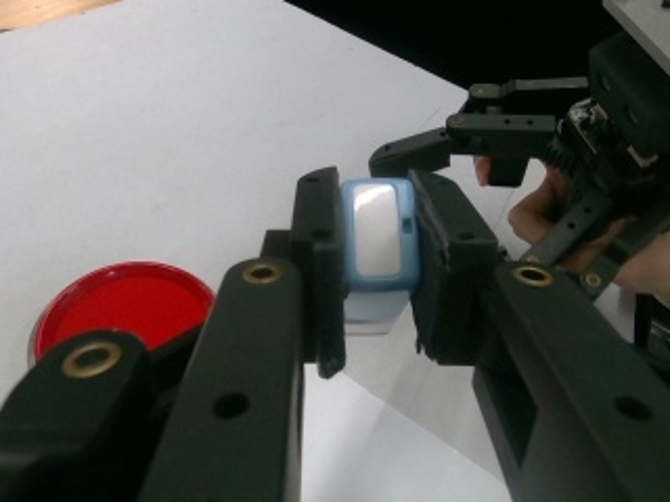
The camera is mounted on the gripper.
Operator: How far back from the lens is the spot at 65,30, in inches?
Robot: 14.2 inches
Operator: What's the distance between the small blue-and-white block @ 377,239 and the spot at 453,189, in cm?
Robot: 2.1 centimetres
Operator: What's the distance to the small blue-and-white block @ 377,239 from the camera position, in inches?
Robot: 4.0 inches
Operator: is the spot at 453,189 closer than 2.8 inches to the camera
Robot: no
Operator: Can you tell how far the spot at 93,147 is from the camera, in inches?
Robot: 11.2 inches
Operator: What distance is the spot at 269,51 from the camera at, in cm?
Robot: 42.0 centimetres
